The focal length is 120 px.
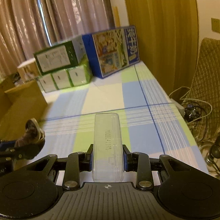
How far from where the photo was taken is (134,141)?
0.305 m

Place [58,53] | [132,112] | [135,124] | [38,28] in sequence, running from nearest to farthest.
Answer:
[135,124] → [132,112] → [58,53] → [38,28]

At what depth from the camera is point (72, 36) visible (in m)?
1.328

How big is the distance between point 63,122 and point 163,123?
0.320 m

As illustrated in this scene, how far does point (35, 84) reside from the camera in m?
0.435

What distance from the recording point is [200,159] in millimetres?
222

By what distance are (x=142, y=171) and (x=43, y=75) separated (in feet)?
2.083

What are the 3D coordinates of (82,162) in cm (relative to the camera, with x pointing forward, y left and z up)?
(9.2, 2.1, -4.1)

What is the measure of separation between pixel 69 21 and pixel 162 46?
3.828 ft

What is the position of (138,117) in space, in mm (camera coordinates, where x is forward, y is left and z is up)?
(369, -85, -21)

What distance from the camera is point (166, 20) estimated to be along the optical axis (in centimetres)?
58.1

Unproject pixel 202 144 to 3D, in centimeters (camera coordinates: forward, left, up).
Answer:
(40.0, -37.7, -13.4)

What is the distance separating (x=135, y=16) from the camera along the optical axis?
1.894 feet

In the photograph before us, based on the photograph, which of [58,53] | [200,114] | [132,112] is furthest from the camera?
[200,114]

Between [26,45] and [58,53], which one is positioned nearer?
[58,53]

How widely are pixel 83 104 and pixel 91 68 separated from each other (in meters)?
0.247

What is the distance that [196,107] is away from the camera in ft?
2.453

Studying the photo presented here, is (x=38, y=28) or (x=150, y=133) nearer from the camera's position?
(x=150, y=133)

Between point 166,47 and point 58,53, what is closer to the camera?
point 58,53

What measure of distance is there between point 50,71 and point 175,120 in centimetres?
56.3

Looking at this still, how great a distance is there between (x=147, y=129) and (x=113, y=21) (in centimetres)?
142.5

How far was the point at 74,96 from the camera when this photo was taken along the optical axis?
20.90 inches

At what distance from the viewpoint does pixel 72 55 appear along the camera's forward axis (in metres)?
0.505
